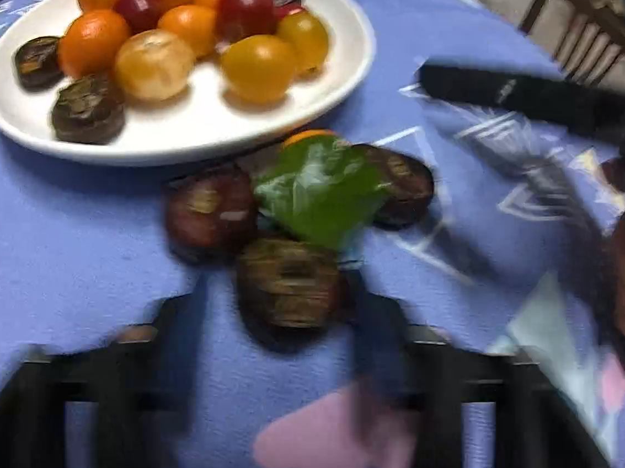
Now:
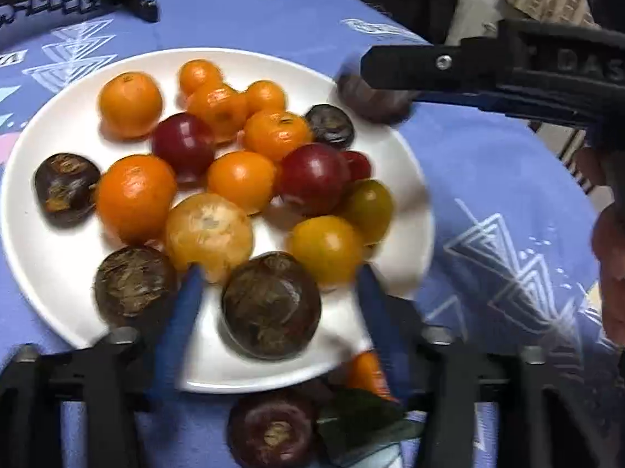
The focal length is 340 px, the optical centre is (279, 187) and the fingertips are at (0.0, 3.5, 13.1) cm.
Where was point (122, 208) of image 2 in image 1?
[78, 43]
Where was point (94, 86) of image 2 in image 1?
out of view
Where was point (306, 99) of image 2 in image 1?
out of view
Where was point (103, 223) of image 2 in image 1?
[67, 69]
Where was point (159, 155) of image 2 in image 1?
[115, 12]
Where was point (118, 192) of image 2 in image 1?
[77, 33]
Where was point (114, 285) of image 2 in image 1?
[65, 97]
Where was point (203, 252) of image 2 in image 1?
[143, 63]
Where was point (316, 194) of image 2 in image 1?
[247, 18]
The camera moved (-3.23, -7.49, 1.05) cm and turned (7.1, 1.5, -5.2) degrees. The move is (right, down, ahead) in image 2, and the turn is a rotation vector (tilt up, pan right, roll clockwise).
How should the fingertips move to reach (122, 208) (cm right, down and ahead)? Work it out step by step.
In image 1: (78, 43)
Lens distortion: too large to triangulate
Estimated depth ≈ 14.0 cm
Right of the camera ≈ -7.0 cm
Down from the camera ≈ 0.9 cm
Offset = (right, down, depth) - fingertips = (-7.0, 0.9, 14.0) - (0.0, 3.5, 13.1) = (-7.0, -2.6, 0.9) cm
Between the fingers? no
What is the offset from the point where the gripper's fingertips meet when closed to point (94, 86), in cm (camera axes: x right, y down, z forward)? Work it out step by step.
In image 1: out of view, so can't triangulate
Estimated depth ≈ 21.5 cm
Right of the camera ≈ -13.6 cm
Down from the camera ≈ -7.4 cm
Offset = (right, down, depth) - fingertips = (-13.6, -7.4, 21.5) - (0.0, 3.5, 13.1) = (-13.6, -10.9, 8.4) cm
Between the fingers? no
